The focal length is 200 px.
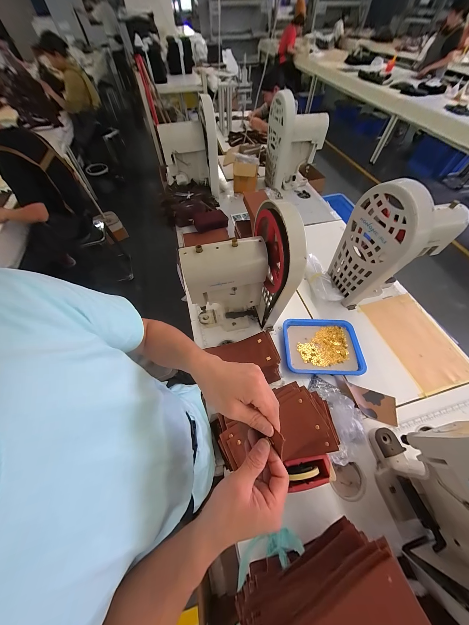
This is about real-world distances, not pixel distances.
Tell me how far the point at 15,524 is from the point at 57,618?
0.273 ft

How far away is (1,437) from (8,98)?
2859mm

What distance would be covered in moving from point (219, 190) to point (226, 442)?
1.375 metres

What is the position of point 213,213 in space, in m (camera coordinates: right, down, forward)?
(-0.121, -0.563, 1.115)

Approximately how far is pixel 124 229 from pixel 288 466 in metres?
2.245

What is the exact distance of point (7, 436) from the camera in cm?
14.8

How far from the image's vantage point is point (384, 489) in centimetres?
54.8

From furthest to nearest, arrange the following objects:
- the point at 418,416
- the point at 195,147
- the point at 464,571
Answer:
1. the point at 195,147
2. the point at 418,416
3. the point at 464,571

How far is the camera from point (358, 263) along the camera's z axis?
759mm

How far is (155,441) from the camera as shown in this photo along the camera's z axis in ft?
0.945

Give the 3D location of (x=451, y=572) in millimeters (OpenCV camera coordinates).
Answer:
(450, 539, 408)

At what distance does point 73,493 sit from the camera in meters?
0.176

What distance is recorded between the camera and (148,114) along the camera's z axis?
162.3 cm

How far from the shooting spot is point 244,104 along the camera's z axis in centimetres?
167.2

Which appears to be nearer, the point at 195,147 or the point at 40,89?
the point at 195,147

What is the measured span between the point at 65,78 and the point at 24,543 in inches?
115.44

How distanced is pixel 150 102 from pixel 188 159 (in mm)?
1072

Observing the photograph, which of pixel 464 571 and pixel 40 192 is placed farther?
pixel 40 192

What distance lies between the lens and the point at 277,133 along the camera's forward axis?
1.127m

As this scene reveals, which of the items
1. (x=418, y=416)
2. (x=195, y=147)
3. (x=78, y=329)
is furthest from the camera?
(x=195, y=147)

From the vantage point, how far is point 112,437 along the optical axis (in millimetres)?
222

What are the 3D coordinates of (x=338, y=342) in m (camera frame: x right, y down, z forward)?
(0.410, 0.118, 0.774)

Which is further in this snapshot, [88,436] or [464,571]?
[464,571]
